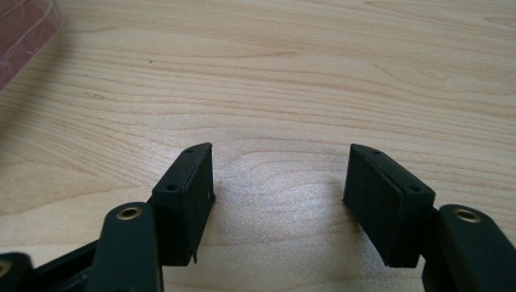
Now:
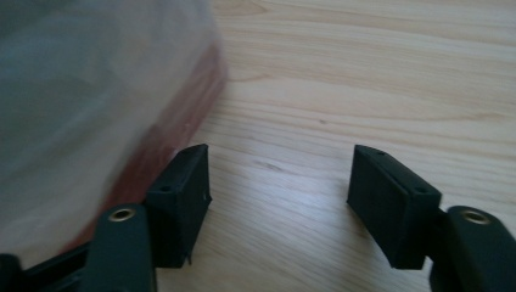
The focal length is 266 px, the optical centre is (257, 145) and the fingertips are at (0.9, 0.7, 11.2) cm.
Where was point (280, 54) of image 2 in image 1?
[132, 10]
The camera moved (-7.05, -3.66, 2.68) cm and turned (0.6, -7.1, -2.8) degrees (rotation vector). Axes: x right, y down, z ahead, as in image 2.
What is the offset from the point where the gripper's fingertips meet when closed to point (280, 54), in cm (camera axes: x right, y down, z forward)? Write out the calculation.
Match in image 1: (132, 10)
Lens distortion: small
Without the rotation = (132, 10) rotated by (-0.6, 7.1, 2.8) degrees = (177, 15)
Disparity in x = 177 − 280 = -103 px
Pixels from centre = 177 − 257 = -80 px
Depth = (focal length × move right − pixels from centre × move ahead) ÷ disparity = (266 × (-7.05) − (-80) × 2.68) ÷ (-103) = (-1875.3 − (-214.4)) ÷ (-103) = -1660.9 ÷ (-103) = 16.1 cm
Right of the camera = (x − centre x) × depth ÷ focal length = (280 − 257) × 16.1 ÷ 266 = 1.4 cm
Down from the camera = (y − centre y) × depth ÷ focal length = (54 − 145) × 16.1 ÷ 266 = -5.5 cm
From the fingertips = (right, down, depth) − fingertips = (1.4, -5.5, 16.1) − (0.9, 0.7, 11.2) = (0.5, -6.2, 4.9) cm
Between the fingers? no
